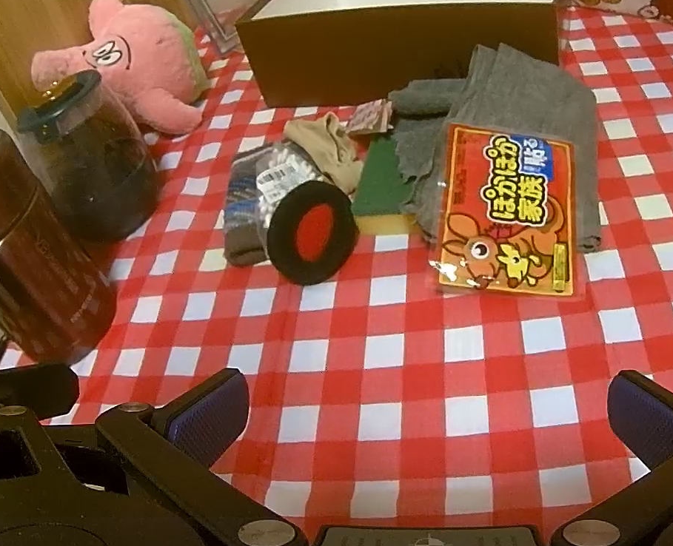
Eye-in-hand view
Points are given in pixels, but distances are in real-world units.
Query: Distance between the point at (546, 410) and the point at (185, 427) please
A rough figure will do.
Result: Between the point at (546, 410) and the point at (185, 427), the distance is 27 centimetres.
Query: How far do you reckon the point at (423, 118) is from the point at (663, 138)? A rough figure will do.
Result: The segment joining the point at (423, 118) and the point at (663, 138) has a length of 23 centimetres.
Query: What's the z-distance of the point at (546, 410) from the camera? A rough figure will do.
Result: The image puts the point at (546, 410) at a depth of 31 centimetres.
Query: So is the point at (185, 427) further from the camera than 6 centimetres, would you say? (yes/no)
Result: yes
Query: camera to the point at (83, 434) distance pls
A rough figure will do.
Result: Seen from the camera, the point at (83, 434) lies at a depth of 9 centimetres.
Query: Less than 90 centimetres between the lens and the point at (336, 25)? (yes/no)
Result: yes
